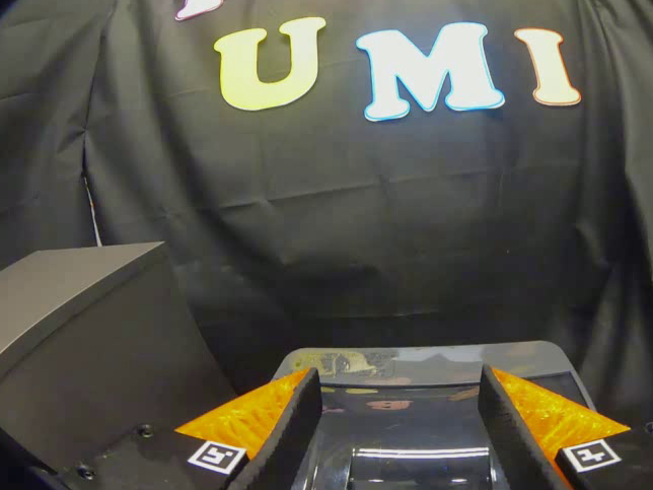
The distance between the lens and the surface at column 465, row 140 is 0.712 meters.
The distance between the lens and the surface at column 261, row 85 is 0.780 meters.
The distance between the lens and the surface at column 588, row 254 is 0.707 meters.
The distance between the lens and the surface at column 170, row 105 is 0.783 meters.
